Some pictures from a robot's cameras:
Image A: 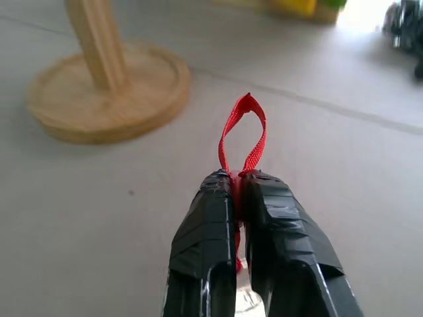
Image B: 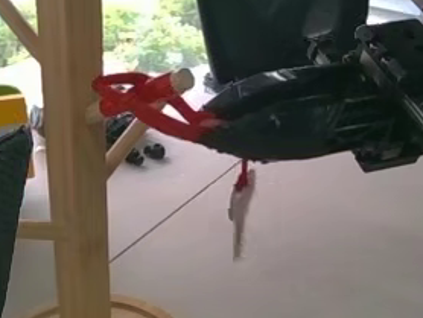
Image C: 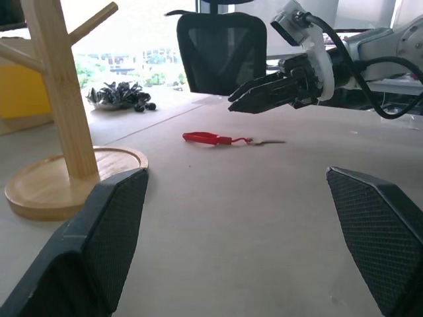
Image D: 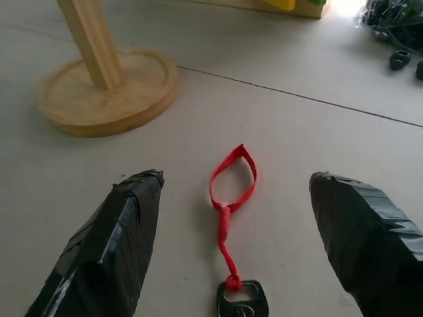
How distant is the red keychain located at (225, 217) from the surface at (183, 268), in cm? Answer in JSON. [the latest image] {"answer_cm": 3.5}
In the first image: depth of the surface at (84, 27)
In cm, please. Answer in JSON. {"answer_cm": 17.2}
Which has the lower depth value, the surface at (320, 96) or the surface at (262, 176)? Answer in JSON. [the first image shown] {"answer": "surface at (262, 176)"}
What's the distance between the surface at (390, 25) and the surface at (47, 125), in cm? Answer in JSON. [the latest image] {"answer_cm": 35.8}
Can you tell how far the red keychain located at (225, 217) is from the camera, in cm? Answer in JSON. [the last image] {"answer_cm": 15.0}
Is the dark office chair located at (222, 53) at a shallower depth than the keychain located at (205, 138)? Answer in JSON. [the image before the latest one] {"answer": false}
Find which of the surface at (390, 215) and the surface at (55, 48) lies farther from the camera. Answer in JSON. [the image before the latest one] {"answer": "surface at (55, 48)"}
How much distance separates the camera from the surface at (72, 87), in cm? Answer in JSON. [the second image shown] {"answer_cm": 24.0}
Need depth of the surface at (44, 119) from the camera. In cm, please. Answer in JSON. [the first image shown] {"answer_cm": 18.7}
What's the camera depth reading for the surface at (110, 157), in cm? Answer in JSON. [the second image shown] {"answer_cm": 26.6}
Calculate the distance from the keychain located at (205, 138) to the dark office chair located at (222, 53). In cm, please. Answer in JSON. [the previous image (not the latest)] {"answer_cm": 72.6}
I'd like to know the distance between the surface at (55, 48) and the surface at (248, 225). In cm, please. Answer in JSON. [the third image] {"answer_cm": 22.1}
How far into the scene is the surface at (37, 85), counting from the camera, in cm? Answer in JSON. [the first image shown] {"answer_cm": 21.3}
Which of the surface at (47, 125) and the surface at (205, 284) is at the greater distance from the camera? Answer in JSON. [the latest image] {"answer": "surface at (47, 125)"}
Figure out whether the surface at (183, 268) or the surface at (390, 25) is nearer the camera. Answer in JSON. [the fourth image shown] {"answer": "surface at (183, 268)"}
